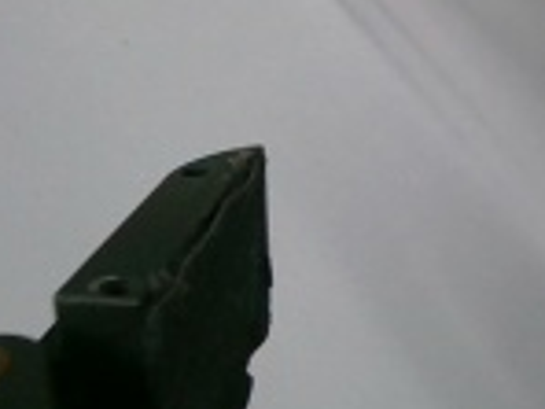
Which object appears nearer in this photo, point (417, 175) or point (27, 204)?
point (417, 175)

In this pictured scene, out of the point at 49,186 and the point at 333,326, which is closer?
the point at 333,326

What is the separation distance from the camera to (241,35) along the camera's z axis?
24.8 centimetres

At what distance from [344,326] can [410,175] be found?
43 millimetres

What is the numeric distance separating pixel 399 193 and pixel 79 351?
14.4 centimetres

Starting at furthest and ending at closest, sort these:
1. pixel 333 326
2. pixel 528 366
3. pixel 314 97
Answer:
1. pixel 314 97
2. pixel 333 326
3. pixel 528 366

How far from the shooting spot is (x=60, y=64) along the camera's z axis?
0.27m

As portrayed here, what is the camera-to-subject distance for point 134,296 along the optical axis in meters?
0.07

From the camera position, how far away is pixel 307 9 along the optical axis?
0.24 meters

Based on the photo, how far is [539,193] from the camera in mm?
195

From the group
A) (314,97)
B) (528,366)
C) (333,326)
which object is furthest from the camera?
(314,97)

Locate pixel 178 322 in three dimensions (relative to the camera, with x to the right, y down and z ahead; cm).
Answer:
(-0.8, 1.1, 7.7)

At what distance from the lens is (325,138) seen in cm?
22.3

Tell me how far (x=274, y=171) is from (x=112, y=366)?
153 mm

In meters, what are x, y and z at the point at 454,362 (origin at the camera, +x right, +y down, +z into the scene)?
(0.043, 0.037, 0.187)

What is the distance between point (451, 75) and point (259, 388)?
96 millimetres

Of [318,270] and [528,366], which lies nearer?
[528,366]

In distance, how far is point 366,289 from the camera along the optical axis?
202mm

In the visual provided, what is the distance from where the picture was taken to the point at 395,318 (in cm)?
19.7

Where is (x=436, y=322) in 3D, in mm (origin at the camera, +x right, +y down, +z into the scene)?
(40, 29, 192)

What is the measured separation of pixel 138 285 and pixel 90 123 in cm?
18.5

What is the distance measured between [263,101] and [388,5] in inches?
1.84

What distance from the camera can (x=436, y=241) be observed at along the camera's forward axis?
20.0 centimetres
